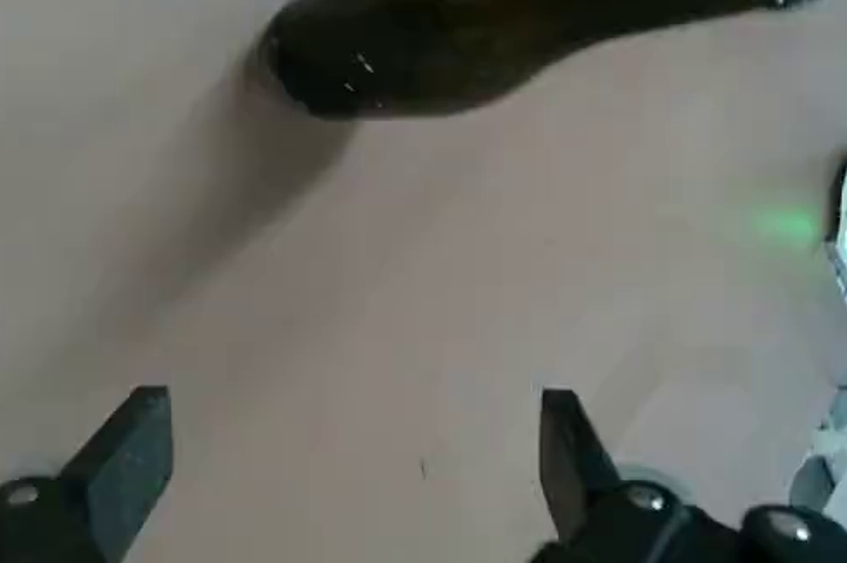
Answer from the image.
- the dark bottle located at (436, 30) vertical offset from gripper line, gripper frame (centimetres): up: 10.1
- side shift to align with the dark bottle (centimetres): right: 2.4
- the dark bottle axial distance ahead of gripper (centimetres): 16.3
